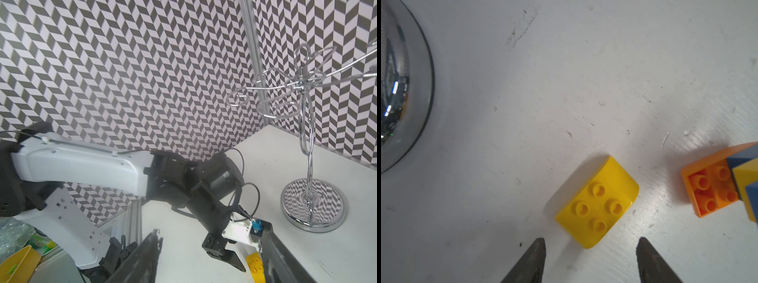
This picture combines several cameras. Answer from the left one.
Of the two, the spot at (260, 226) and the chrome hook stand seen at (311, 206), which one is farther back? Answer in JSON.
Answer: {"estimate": "chrome hook stand seen at (311, 206)"}
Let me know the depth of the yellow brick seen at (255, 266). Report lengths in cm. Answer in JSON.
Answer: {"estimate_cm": 33.0}
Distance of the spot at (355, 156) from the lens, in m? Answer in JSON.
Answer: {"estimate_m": 0.421}
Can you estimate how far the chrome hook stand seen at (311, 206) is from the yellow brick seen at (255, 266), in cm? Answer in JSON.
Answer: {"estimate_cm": 19.0}
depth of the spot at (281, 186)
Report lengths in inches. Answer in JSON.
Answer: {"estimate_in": 18.0}
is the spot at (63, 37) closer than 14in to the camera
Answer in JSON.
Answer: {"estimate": false}
